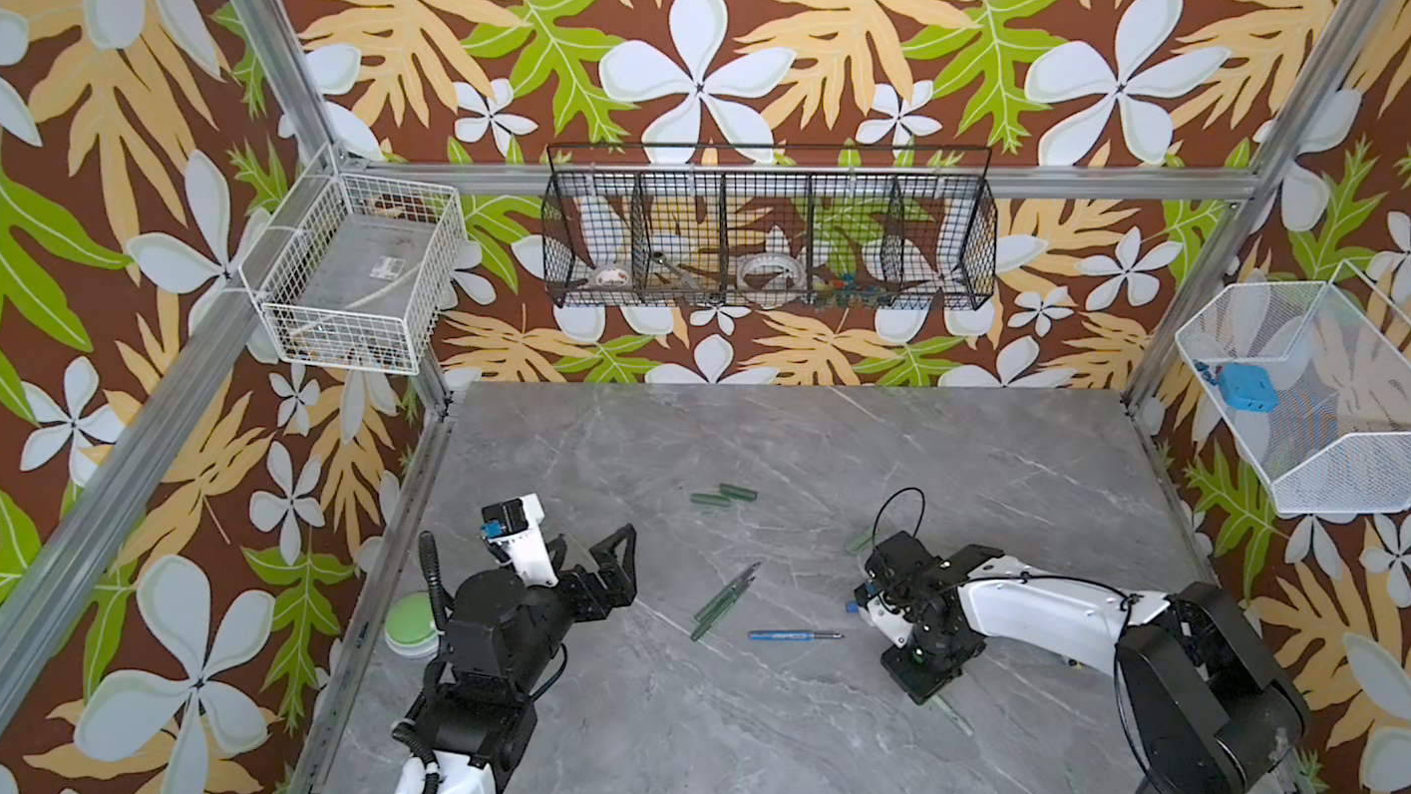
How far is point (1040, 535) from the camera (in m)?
1.061
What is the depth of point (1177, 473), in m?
1.171
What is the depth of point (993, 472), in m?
1.136
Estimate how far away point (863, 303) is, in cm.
95.6
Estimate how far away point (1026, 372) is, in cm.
123.8
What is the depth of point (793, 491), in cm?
111.1
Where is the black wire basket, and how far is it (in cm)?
(642, 231), 98.7 cm
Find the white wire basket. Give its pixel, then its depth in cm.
(356, 271), 87.1 cm
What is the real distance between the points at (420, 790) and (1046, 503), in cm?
90.2
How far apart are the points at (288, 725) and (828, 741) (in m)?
0.647
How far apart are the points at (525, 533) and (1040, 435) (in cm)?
85.7
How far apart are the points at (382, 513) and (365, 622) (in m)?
0.170
